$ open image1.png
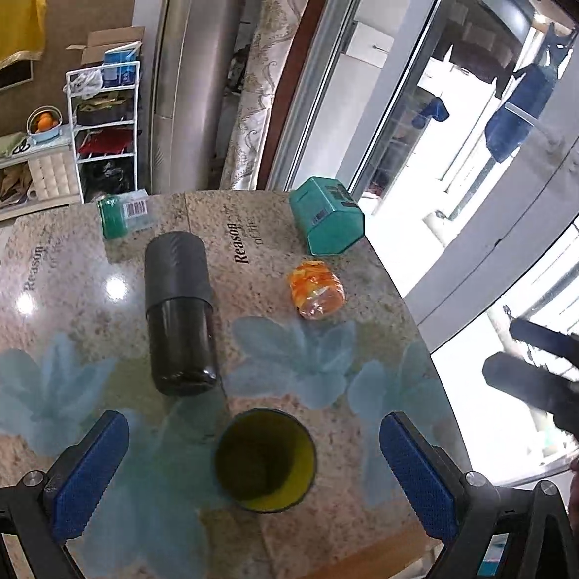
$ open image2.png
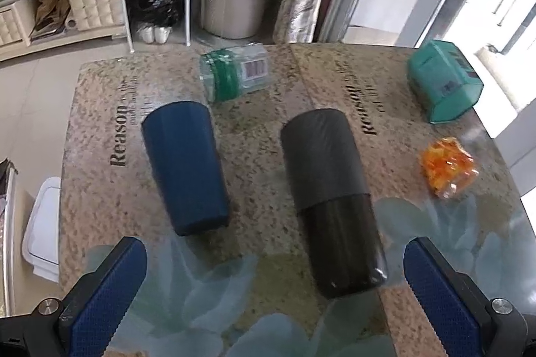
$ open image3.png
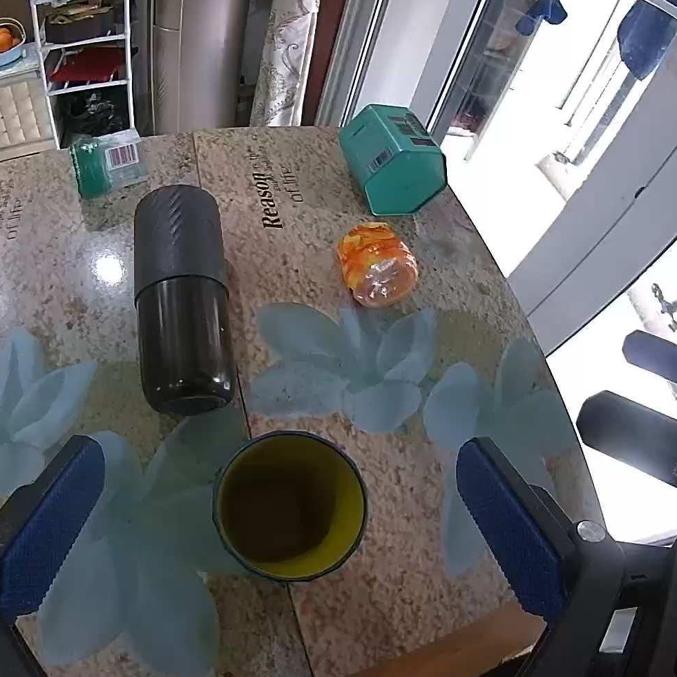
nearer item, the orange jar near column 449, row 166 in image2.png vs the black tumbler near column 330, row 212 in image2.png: The black tumbler
